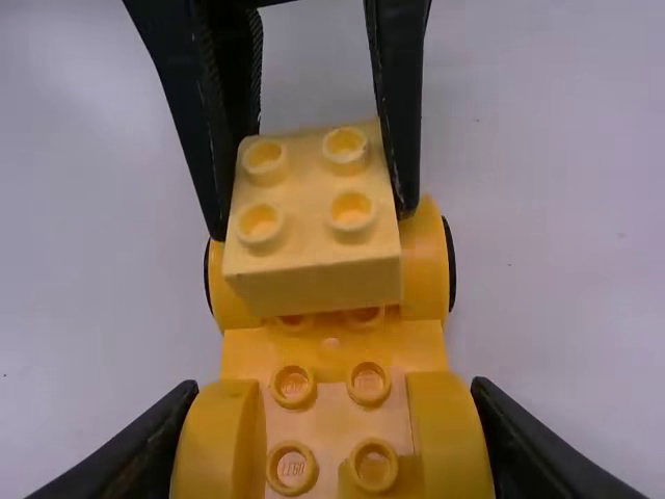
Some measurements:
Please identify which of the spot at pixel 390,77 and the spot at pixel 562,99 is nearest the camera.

The spot at pixel 390,77, by the look of it.

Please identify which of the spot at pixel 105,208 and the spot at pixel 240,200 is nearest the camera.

The spot at pixel 240,200, by the look of it.

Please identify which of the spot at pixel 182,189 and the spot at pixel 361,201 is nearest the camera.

The spot at pixel 361,201, by the look of it.

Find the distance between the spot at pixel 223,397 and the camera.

It's 0.082 m away.

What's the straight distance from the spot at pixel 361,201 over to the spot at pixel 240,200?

Looks like 0.025 m.

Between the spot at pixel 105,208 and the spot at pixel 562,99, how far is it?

It's about 0.179 m.

